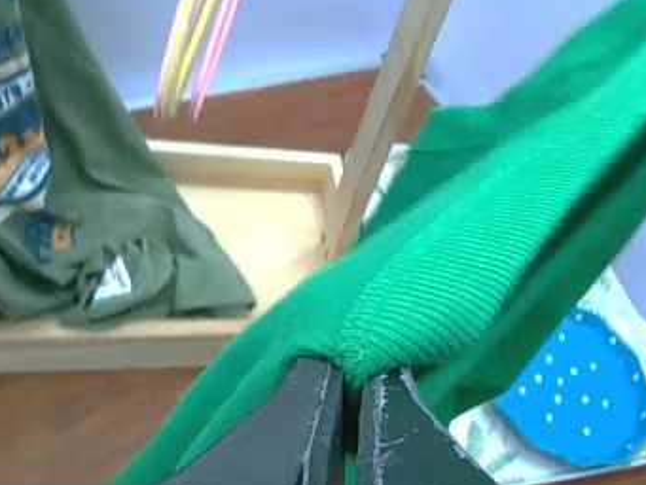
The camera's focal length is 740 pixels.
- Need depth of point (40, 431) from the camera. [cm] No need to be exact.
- 61 cm
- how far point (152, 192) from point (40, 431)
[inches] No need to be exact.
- 10 in
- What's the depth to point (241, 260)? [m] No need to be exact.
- 0.76 m
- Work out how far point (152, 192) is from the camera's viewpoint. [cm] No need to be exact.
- 77 cm
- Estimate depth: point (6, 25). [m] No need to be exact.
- 0.55 m
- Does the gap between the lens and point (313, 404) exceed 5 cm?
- yes
